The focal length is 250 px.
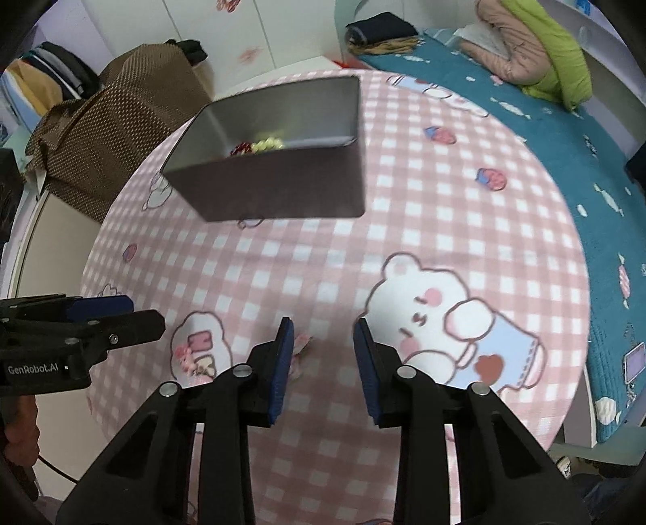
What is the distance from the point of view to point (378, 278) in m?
0.16

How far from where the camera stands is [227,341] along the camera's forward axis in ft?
0.52

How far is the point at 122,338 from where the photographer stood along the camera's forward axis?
0.309ft

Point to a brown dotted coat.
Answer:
[117,117]

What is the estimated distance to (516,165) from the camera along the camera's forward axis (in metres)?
0.17

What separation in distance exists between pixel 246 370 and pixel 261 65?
57.14 inches

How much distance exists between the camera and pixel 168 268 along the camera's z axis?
0.640ft

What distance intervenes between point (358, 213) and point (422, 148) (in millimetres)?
97

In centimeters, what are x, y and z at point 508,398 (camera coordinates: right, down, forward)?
(11.6, 8.5, 10.6)

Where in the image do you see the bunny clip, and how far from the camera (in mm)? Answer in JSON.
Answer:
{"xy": [300, 347], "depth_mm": 145}

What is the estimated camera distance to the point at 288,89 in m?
0.17

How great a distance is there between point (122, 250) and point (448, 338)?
0.33 m

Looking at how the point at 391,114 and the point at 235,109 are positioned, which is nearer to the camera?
the point at 235,109

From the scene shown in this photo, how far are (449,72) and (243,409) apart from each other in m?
1.21

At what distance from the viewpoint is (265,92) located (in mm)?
173

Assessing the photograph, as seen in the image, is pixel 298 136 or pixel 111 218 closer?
pixel 298 136

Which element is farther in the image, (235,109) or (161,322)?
(235,109)

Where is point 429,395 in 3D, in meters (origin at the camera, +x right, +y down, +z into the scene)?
(0.032, 0.040, 0.063)

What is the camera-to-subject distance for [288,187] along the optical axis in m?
0.15
